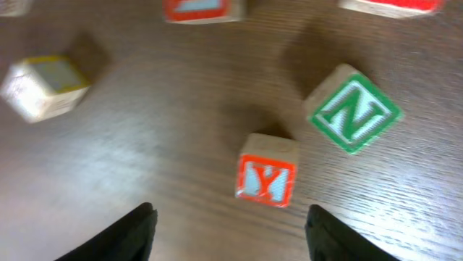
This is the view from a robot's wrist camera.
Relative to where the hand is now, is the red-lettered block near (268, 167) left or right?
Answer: right
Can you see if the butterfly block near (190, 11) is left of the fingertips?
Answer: Yes.
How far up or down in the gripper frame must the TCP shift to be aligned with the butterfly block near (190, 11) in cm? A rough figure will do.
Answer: up 8
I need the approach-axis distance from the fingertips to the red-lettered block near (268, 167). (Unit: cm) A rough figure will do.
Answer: 3
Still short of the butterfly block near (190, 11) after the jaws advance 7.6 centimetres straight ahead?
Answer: No.
